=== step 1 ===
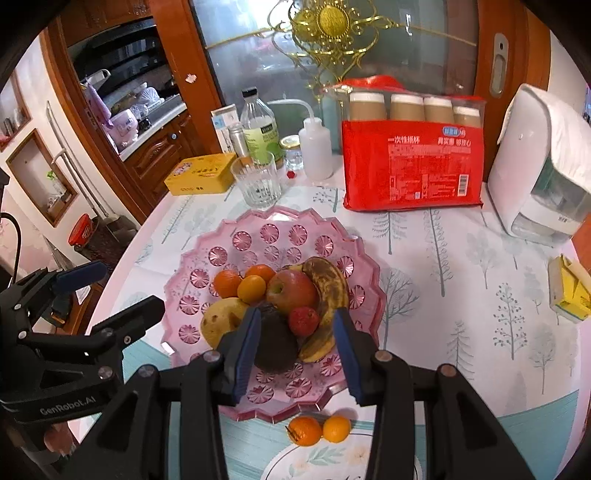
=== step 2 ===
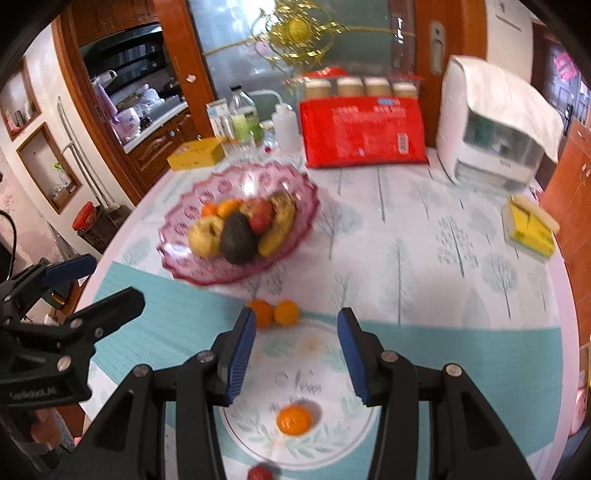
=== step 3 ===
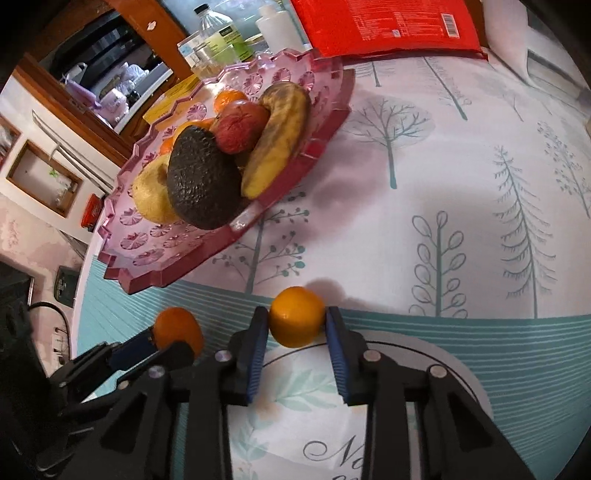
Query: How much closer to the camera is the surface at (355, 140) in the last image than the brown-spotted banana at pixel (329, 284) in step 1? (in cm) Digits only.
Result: 7.9
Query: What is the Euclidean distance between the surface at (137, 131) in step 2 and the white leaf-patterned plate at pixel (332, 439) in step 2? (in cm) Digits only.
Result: 169.8
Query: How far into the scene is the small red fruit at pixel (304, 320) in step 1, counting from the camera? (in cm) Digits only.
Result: 22.3
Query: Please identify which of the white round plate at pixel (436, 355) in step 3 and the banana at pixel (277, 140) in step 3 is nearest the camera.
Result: white round plate
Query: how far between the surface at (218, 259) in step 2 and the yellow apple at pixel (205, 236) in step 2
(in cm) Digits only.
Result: 4.7
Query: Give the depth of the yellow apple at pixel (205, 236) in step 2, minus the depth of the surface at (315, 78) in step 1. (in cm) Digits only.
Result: -7.0
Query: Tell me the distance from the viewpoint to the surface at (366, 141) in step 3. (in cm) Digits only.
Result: 17.1
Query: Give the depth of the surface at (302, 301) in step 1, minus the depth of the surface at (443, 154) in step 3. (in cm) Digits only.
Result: 11.0
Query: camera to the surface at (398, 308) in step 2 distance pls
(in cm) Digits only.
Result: 28.2
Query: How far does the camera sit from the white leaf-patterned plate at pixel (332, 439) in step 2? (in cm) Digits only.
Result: 19.7
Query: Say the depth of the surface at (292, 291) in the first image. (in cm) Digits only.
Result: 25.5
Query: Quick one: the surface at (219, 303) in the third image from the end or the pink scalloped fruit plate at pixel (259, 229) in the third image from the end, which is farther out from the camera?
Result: pink scalloped fruit plate at pixel (259, 229) in the third image from the end
